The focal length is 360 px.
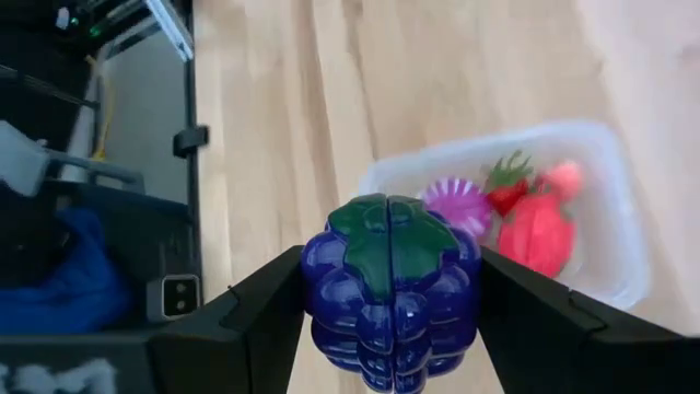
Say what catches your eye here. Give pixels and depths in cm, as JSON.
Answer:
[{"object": "green leaf cap", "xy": [389, 241], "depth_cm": 8.3}, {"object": "dark purple fruit", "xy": [391, 290], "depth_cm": 7.7}]

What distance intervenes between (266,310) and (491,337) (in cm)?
5.6

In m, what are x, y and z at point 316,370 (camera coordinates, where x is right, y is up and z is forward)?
(-0.032, -0.157, 0.325)

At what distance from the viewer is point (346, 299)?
0.08 meters

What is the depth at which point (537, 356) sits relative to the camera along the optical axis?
69 mm

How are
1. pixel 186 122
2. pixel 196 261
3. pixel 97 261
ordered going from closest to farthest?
pixel 196 261, pixel 186 122, pixel 97 261

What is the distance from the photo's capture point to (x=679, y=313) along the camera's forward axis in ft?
0.74

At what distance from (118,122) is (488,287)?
202.8 centimetres

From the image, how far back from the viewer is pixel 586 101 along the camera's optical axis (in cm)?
26.7

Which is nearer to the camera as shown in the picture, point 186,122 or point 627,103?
point 627,103

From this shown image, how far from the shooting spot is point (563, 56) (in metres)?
0.28

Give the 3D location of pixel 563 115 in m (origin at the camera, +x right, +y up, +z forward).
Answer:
(0.165, 0.065, 0.272)

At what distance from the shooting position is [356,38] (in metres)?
0.37

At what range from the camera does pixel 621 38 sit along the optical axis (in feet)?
0.87

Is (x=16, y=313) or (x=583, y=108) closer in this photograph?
(x=583, y=108)

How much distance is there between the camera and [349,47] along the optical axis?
1.210 ft

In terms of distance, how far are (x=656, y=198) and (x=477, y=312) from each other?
23.5cm

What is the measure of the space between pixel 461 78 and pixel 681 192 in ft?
0.58
